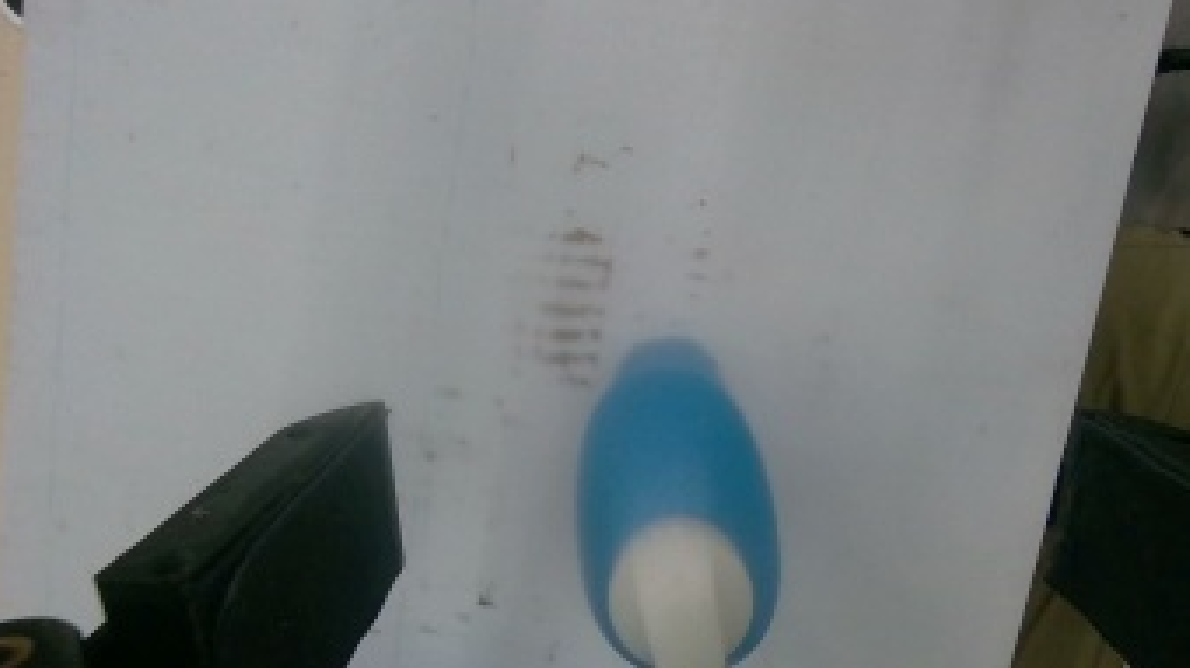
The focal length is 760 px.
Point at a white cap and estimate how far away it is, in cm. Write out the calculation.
Pixel: (680, 613)
Opposite edges: (628, 543), (734, 650)
Apparent size = sqrt((734 - 628)**2 + (650 - 543)**2) = 151 px
Real size ~ 3.4 cm
Depth = focal length * real size / apparent size = 760 * 3.4 / 151 = 17.1 cm
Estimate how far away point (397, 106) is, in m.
0.341
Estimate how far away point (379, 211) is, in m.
0.347
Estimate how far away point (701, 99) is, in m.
0.336
